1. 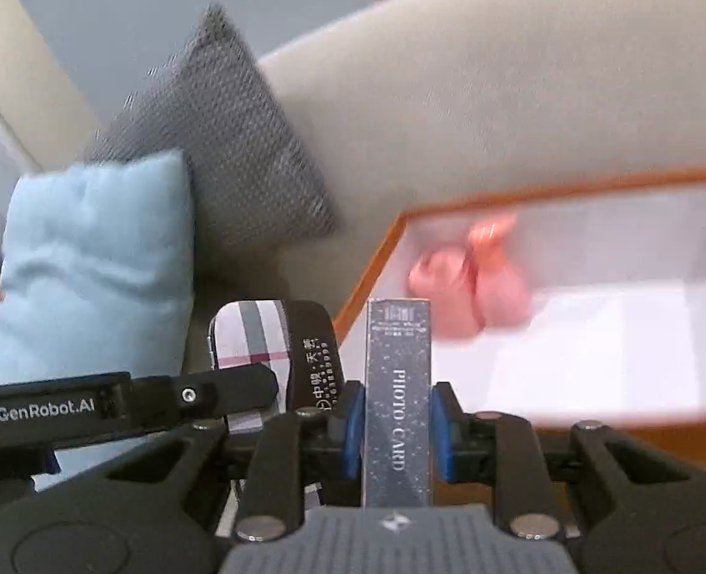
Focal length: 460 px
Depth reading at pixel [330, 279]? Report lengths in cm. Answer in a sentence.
The depth of pixel [330, 279] is 49.1 centimetres.

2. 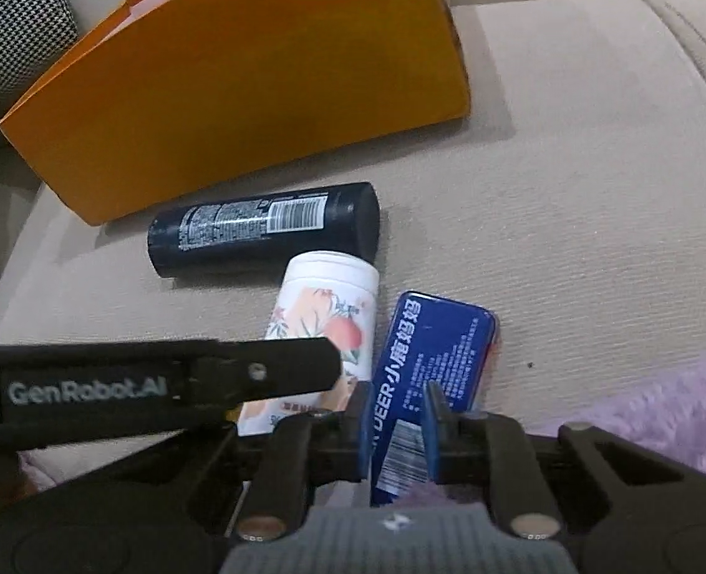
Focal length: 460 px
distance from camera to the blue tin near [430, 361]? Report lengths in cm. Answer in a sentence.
The z-distance from the camera to the blue tin near [430, 361] is 14.1 centimetres.

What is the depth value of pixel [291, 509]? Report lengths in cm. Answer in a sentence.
Along the camera's viewing axis, pixel [291, 509] is 6.2 centimetres out.

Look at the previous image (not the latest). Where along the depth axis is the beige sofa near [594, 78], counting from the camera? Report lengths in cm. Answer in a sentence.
The beige sofa near [594, 78] lies at roughly 27.7 centimetres from the camera.

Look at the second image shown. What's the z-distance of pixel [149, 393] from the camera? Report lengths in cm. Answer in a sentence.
The estimated depth of pixel [149, 393] from the camera is 7.6 centimetres.

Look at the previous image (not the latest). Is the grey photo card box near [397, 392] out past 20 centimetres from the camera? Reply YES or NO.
NO

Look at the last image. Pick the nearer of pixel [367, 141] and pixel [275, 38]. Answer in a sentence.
Comparing pixel [367, 141] and pixel [275, 38], the smaller distance from the camera belongs to pixel [275, 38].

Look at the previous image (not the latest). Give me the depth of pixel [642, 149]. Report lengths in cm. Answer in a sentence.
In camera coordinates, pixel [642, 149] has a depth of 27.6 centimetres.

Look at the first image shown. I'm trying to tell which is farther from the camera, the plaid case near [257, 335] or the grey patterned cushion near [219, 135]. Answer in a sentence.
Of the pair the plaid case near [257, 335] and the grey patterned cushion near [219, 135], the one farther out is the grey patterned cushion.

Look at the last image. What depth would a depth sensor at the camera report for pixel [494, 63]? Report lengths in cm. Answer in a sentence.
Pixel [494, 63] appears at a camera distance of 21.7 centimetres.

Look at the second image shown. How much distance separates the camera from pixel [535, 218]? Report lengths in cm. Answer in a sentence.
Pixel [535, 218] lies at roughly 16.9 centimetres from the camera.

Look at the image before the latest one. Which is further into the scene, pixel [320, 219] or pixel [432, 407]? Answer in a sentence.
For pixel [320, 219] versus pixel [432, 407], the deeper object is pixel [320, 219].

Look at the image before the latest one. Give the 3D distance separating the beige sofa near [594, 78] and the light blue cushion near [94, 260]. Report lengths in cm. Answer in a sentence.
The beige sofa near [594, 78] and the light blue cushion near [94, 260] are 45.8 centimetres apart.

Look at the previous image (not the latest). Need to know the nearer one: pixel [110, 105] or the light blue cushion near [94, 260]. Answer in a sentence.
Between pixel [110, 105] and the light blue cushion near [94, 260], the one more in the foreground is the light blue cushion near [94, 260].

